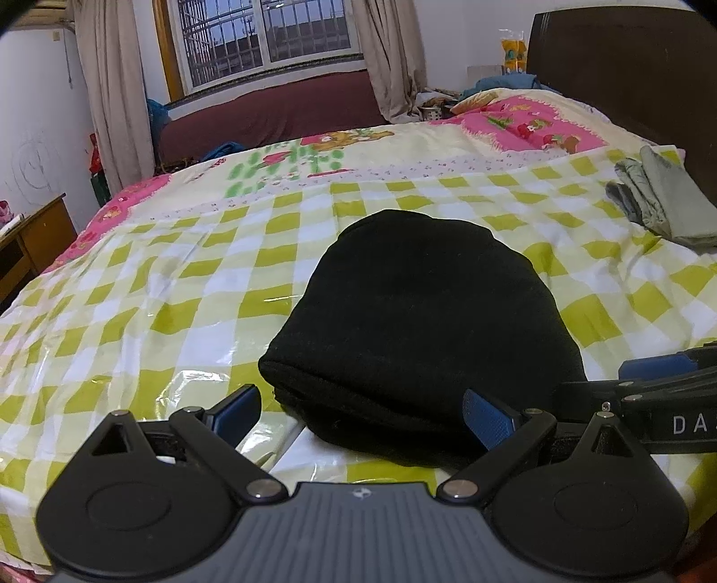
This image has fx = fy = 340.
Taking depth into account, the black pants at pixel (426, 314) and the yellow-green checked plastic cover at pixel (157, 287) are 326 mm apart.
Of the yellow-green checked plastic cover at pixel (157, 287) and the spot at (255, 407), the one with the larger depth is the yellow-green checked plastic cover at pixel (157, 287).
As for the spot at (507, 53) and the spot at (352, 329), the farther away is the spot at (507, 53).
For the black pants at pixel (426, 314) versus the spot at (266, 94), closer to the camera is the black pants at pixel (426, 314).
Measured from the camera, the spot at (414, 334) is 203 mm away.
